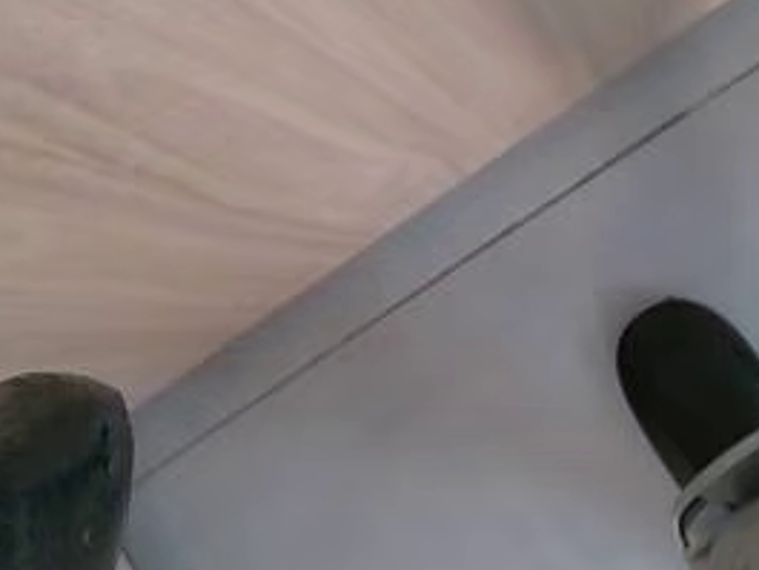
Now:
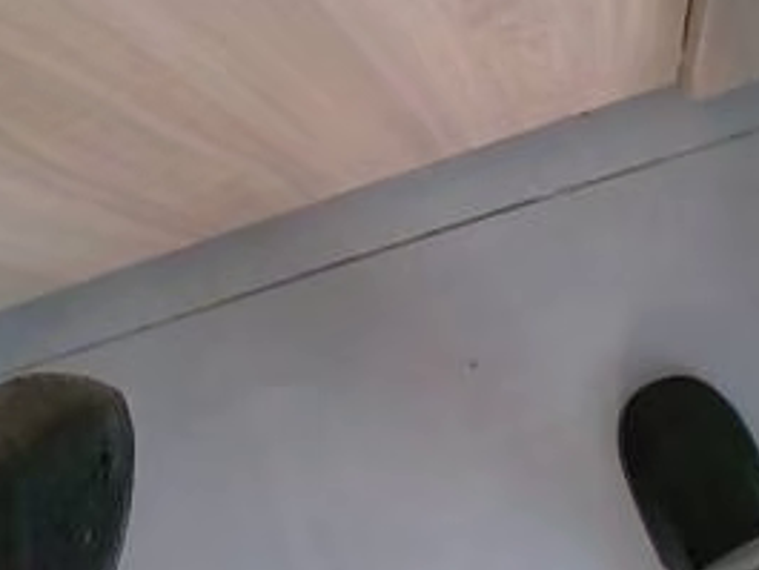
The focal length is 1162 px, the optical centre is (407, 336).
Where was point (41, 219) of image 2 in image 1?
[220, 269]
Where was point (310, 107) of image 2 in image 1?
[473, 72]
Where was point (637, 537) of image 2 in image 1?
out of view
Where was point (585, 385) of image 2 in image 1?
out of view
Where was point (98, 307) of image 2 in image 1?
[272, 348]
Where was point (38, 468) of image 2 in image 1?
on the gripper
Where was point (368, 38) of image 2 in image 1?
out of view
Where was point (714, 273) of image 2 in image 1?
out of view
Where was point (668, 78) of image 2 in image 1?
out of view
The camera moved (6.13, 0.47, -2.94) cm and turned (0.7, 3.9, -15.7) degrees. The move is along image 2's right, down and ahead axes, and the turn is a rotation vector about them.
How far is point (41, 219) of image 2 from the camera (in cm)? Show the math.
Match in image 1: (220, 269)
Lens distortion: small
Corrected for the turn = (220, 269) rotated by (-0.7, -3.9, 15.7) degrees = (163, 223)
Parallax in x = 163 - 41 = 122 px
Pixels from centre = 163 - 407 = -244 px
Depth = (focal length × move right - pixels from centre × move ahead) / parallax = (1162 × 6.13 - (-244) × (-2.94)) / 122 = (7123.06 - 717.36) / 122 = 6405.7 / 122 = 52.5 cm
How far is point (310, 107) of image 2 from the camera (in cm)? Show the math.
Match in image 1: (473, 72)
Lens distortion: small
Corrected for the turn = (473, 72) rotated by (-0.7, -3.9, 15.7) degrees = (461, 104)
Parallax in x = 461 - 310 = 151 px
Pixels from centre = 461 - 407 = 54 px
Depth = (focal length × move right - pixels from centre × move ahead) / parallax = (1162 × 6.13 - 54 × (-2.94)) / 151 = (7123.06 - (-158.76)) / 151 = 7281.82 / 151 = 48.2 cm
